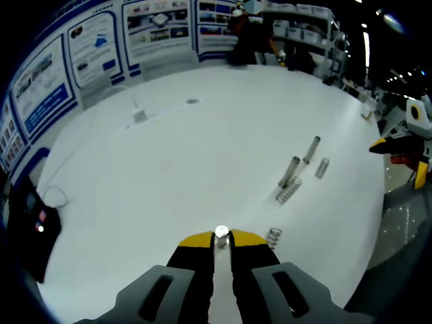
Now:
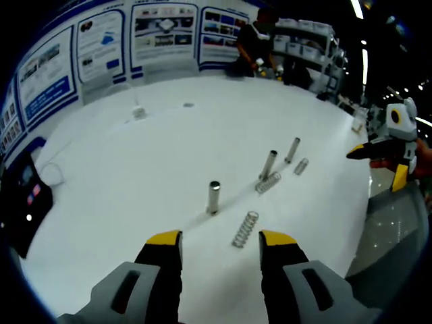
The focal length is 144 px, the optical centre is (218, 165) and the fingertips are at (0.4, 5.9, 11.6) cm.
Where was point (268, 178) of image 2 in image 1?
[288, 185]
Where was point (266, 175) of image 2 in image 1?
[287, 181]
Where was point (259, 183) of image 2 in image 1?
[280, 192]
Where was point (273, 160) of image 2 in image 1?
[296, 167]
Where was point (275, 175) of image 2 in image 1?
[295, 180]
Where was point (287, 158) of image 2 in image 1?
[306, 159]
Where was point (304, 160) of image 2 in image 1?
[324, 160]
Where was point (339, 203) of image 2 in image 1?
[359, 205]
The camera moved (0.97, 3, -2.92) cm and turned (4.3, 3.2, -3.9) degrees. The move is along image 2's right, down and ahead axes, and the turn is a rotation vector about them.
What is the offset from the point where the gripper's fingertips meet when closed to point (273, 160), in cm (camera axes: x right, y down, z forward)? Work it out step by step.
In image 1: (296, 167)
Lens distortion: noticeable, but triangulation still works here
Corrected for the turn = (296, 167) rotated by (-4.3, -3.2, 3.9) degrees = (286, 183)
Disparity in y = 183 − 160 = 23 px
Pixels from centre = 183 − 165 = 18 px
Depth = (focal length × move down − pixels from centre × move ahead) ÷ disparity = (144 × 3 − 18 × (-2.92)) ÷ 23 = (432 − (-52.56)) ÷ 23 = 484.56 ÷ 23 = 21.1 cm
Right of the camera ≈ 8.6 cm
Down from the camera ≈ -0.8 cm
Offset = (right, down, depth) − fingertips = (8.6, -0.8, 21.1) − (0.4, 5.9, 11.6) = (8.2, -6.7, 9.5) cm
Between the fingers? no
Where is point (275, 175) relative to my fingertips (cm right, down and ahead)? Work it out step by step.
In image 1: (295, 180)
Lens distortion: too large to triangulate
Depth ≈ 23.2 cm
Right of the camera ≈ 9.8 cm
Down from the camera ≈ 1.7 cm
Offset = (right, down, depth) − fingertips = (9.8, 1.7, 23.2) − (0.4, 5.9, 11.6) = (9.4, -4.2, 11.6) cm
Between the fingers? no
